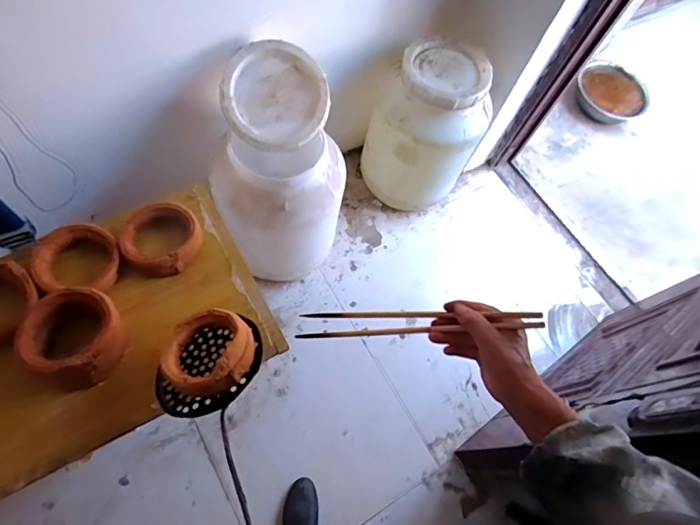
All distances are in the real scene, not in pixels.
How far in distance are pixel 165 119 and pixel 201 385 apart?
3.867 ft

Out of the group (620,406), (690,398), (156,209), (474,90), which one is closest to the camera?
(690,398)

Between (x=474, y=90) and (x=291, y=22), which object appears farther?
(x=291, y=22)

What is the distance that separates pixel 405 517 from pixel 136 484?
847 millimetres

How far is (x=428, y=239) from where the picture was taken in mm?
1765

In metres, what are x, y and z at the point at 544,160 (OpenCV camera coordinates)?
(0.844, -0.444, 1.914)

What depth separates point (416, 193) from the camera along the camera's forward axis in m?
1.632

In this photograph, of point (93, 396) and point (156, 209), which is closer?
point (93, 396)

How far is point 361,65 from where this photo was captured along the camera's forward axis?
1.458 m

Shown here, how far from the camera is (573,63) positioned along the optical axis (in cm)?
142.7

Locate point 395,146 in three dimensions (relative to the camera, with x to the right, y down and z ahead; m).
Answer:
(0.152, -0.386, 1.467)

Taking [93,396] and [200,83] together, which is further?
[200,83]

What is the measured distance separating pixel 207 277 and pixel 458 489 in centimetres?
105.2

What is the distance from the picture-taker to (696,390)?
66.1cm

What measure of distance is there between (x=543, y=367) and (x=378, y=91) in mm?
1151

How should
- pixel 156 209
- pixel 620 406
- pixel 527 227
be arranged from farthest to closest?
pixel 527 227, pixel 156 209, pixel 620 406

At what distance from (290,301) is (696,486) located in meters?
1.313

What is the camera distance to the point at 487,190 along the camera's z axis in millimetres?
1827

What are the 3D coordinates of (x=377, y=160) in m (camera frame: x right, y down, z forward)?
(0.100, -0.370, 1.595)

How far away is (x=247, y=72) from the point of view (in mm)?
1181

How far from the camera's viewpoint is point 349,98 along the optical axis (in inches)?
60.32

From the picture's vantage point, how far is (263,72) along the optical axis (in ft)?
3.931

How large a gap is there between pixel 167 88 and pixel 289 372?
108.2cm
